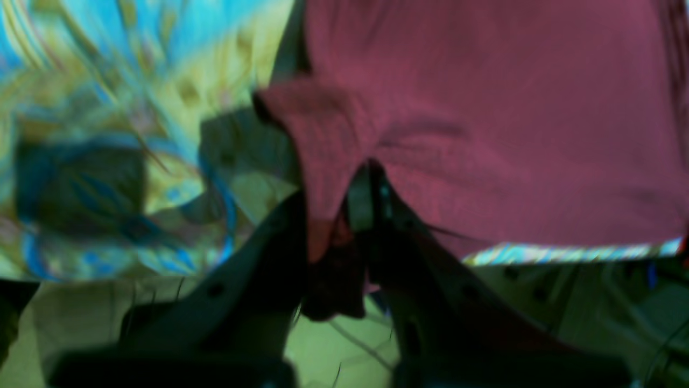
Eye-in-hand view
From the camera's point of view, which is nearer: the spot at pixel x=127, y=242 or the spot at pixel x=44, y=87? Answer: the spot at pixel x=44, y=87
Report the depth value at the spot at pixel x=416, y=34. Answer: 15.7 cm
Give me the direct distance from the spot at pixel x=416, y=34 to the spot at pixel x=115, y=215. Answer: 17.6 cm
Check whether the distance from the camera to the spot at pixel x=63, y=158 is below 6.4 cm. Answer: no
